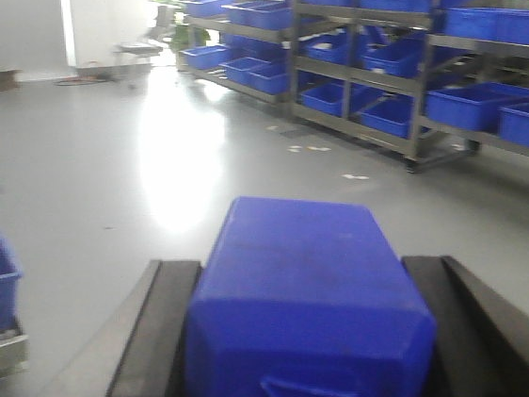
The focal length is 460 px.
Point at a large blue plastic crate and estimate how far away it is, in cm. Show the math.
Location: (308, 312)
Edges: (190, 300), (423, 300)
Size in pixels = 423 - 190 = 233 px
True size ≈ 4.2 cm
Distance from the camera = focal length × true size / size in pixels = 460 × 4.2 / 233 = 8.3 cm
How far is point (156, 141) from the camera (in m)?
3.401
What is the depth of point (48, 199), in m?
2.503
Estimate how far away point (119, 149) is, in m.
3.238
